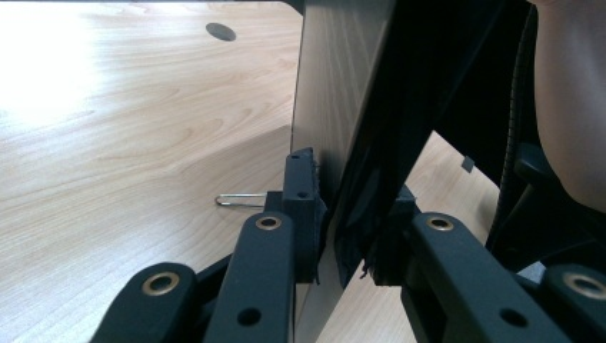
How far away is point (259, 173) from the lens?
13.80 inches

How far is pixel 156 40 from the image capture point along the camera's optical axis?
419 mm

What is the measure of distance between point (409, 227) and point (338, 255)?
2.1 centimetres

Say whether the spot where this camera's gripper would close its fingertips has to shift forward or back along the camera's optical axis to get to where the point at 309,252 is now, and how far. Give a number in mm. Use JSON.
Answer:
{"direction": "back", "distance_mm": 28}

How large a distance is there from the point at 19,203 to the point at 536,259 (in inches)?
23.99

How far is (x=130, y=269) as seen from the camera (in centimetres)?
23.7

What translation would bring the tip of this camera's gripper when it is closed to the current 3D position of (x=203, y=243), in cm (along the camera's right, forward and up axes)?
(-9.7, 16.2, -6.2)

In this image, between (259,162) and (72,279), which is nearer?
(72,279)

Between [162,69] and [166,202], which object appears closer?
[166,202]

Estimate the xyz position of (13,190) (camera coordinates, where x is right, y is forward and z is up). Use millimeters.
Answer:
(-222, 237, -15)

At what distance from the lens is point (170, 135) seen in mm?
331

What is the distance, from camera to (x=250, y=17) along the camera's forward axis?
572 mm

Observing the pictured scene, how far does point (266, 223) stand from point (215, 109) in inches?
13.16

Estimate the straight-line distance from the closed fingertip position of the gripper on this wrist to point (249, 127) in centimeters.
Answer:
29.3

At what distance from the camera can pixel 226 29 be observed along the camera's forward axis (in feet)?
1.68

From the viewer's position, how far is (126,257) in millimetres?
241

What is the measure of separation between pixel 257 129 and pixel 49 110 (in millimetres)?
209

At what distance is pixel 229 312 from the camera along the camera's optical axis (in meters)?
0.05

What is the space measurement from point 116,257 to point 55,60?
23.8 centimetres

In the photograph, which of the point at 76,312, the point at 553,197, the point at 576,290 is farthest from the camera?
the point at 553,197

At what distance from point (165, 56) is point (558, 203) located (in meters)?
0.56

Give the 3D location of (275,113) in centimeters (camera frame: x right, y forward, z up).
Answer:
(-3.8, 42.9, 8.0)

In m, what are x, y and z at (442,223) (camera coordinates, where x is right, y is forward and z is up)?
(0.035, 0.078, -0.013)

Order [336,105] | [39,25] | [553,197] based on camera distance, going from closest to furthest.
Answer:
[336,105] → [39,25] → [553,197]

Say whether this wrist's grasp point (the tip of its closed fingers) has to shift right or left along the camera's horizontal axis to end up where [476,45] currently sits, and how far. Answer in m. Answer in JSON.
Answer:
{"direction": "right", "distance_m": 0.018}

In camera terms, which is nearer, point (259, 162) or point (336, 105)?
point (336, 105)

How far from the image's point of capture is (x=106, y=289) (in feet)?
0.73
